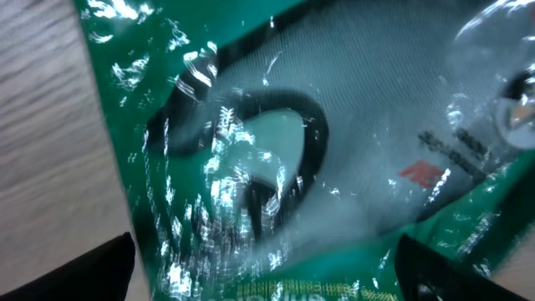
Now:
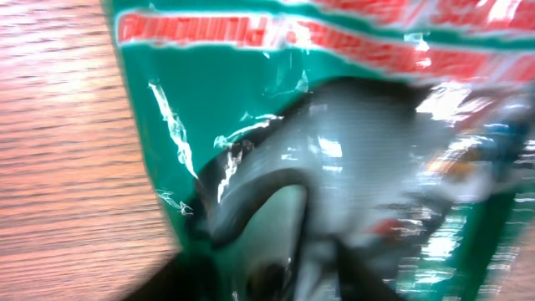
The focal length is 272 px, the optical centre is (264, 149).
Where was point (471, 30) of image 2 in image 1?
out of view
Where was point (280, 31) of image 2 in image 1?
out of view
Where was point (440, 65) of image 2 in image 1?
out of view
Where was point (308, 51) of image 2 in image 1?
out of view
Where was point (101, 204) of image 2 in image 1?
[39, 120]
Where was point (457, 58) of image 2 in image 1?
out of view
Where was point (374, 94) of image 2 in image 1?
out of view
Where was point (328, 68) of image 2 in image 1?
out of view
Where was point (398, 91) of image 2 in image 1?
out of view
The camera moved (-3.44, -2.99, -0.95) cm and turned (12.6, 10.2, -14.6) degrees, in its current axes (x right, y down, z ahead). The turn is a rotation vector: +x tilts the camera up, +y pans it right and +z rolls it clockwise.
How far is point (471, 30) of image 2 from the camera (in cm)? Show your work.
Same point in image 1: out of view, so can't triangulate
Depth by eye ≈ 7.6 cm
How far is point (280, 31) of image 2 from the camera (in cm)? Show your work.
Same point in image 1: out of view, so can't triangulate
Depth by eye ≈ 7.2 cm
